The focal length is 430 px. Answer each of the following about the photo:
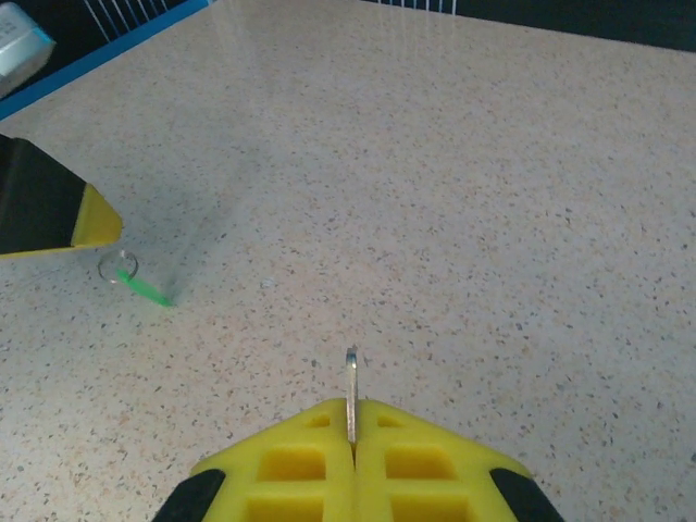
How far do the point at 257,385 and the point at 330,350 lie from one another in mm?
47

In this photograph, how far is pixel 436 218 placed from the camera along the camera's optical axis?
31.4 cm

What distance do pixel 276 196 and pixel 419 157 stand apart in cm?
12.4

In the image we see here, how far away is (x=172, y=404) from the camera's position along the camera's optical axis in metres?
0.251

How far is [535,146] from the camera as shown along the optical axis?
0.348 m

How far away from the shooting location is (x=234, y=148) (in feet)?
1.322

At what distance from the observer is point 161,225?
350 mm

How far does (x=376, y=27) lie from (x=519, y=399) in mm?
471

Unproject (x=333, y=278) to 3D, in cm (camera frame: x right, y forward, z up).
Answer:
(-1.1, 29.2, -0.9)

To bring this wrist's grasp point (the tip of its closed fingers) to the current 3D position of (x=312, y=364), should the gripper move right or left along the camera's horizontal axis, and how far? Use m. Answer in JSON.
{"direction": "left", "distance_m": 0.023}

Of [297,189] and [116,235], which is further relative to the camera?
[297,189]

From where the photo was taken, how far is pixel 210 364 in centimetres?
26.4

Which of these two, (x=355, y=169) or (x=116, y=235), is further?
(x=355, y=169)

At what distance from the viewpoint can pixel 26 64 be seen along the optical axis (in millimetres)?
225

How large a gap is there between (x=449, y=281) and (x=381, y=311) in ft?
0.163

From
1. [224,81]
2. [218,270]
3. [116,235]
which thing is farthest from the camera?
[224,81]

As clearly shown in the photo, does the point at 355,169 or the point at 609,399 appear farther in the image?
the point at 355,169

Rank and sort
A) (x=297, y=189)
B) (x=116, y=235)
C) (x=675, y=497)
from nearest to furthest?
1. (x=675, y=497)
2. (x=116, y=235)
3. (x=297, y=189)

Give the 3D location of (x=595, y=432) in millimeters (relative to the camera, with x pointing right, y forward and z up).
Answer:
(123, 211, -84)

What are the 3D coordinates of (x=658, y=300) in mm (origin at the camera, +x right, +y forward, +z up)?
(183, 250, -21)

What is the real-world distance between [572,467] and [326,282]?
0.571 feet

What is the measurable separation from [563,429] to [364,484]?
0.636 ft

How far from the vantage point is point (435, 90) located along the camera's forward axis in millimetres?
418

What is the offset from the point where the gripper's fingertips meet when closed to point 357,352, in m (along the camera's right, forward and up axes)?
(0.003, 0.168, -0.019)

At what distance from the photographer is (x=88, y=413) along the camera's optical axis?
254 millimetres

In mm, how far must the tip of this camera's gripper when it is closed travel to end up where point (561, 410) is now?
172

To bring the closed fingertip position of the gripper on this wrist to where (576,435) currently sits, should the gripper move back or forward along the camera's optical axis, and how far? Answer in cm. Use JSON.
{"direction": "forward", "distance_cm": 11.8}
